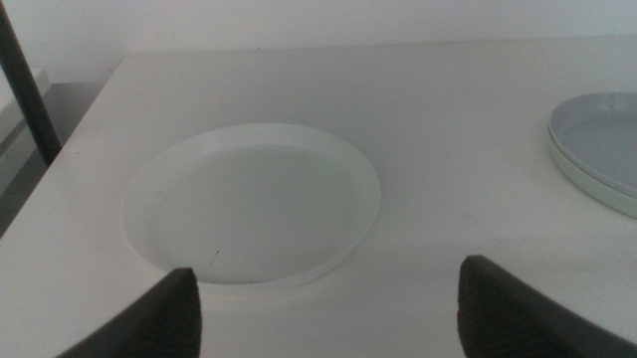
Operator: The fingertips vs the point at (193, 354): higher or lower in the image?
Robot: Higher.
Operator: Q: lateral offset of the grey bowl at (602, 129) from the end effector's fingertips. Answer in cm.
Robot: 26.5 centimeters to the right.
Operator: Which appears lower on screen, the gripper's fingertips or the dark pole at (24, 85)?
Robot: The gripper's fingertips.
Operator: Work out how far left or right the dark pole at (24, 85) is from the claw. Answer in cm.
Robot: 24.6 centimeters to the left.
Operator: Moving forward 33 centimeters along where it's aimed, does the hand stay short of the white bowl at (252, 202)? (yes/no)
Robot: No.
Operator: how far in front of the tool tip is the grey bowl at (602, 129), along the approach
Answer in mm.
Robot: Roughly 316 millimeters.
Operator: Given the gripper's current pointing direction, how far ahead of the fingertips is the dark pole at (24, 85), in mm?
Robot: Roughly 276 millimeters.
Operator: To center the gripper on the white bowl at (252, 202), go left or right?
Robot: Left.
